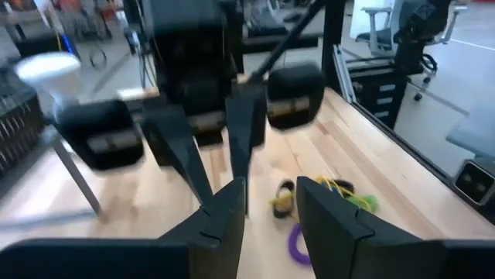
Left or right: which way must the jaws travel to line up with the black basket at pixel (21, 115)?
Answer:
left
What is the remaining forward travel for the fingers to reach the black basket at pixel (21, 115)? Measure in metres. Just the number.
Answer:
0.149
